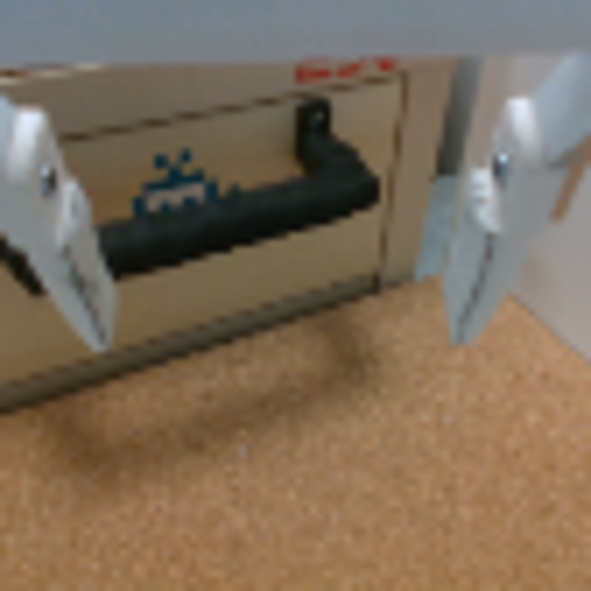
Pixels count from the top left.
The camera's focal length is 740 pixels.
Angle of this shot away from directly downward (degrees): 50
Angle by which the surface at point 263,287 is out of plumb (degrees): 1
